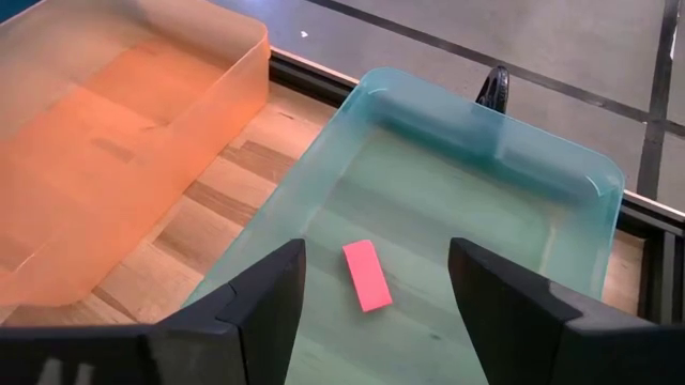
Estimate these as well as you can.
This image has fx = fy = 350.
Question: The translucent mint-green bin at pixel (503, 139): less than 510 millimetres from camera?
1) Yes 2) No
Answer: 1

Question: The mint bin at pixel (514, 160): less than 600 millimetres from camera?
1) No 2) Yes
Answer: 2

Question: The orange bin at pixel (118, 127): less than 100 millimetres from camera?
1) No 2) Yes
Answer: 1

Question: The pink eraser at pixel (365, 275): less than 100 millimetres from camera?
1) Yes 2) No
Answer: 2

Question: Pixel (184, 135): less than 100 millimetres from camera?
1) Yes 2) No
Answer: 2

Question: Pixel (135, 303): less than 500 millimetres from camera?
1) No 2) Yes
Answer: 2

